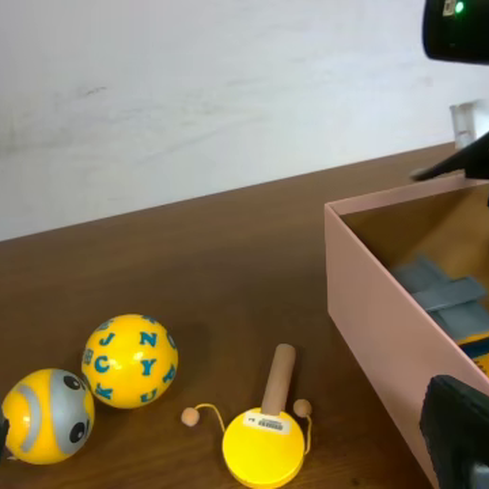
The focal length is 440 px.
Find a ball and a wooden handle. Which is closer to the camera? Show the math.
Ball: pixel (129, 353), depth ~ 28.1 cm
Wooden handle: pixel (284, 357), depth ~ 31.4 cm
Depths: 28.1 < 31.4
Answer: ball
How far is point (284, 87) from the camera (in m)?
0.576
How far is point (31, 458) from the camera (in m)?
0.258
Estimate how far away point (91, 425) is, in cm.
28.1
